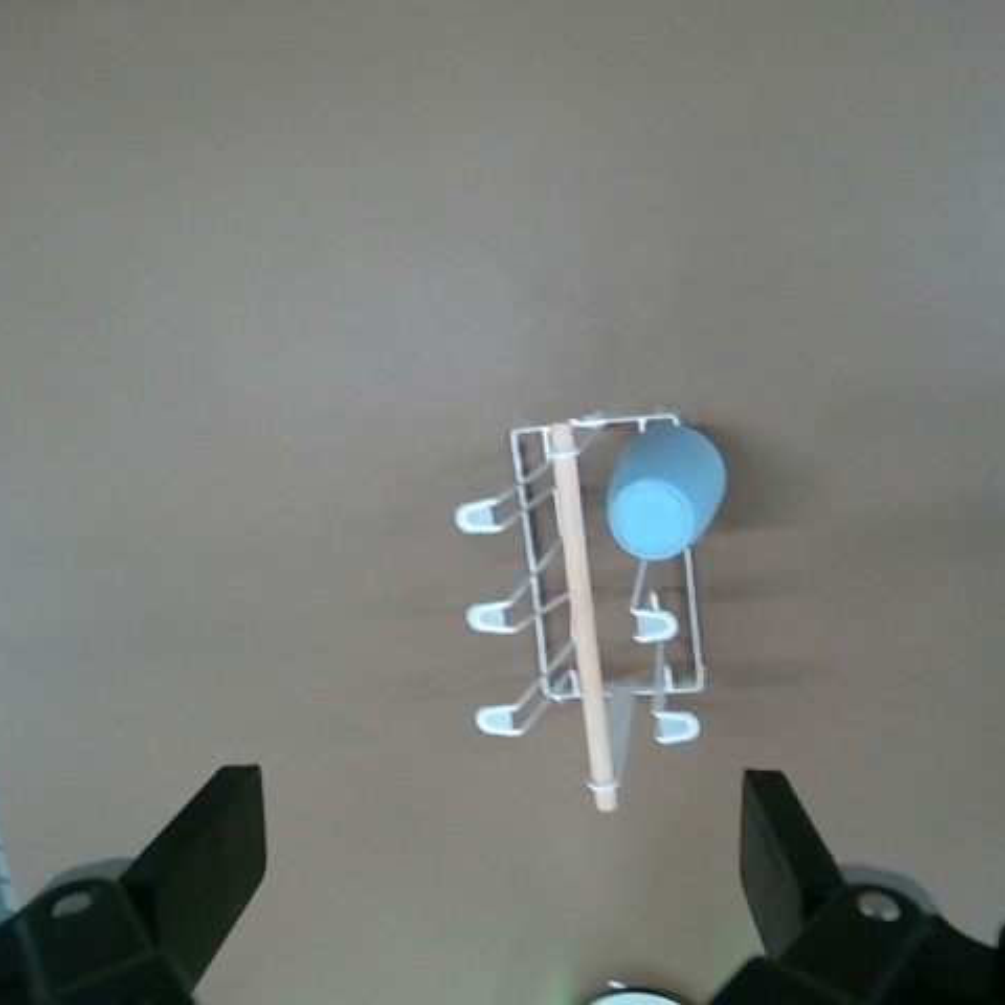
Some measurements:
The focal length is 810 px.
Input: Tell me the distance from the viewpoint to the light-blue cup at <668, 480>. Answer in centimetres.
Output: around 48.9 centimetres
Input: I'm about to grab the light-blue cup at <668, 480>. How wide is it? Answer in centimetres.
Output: around 6.7 centimetres
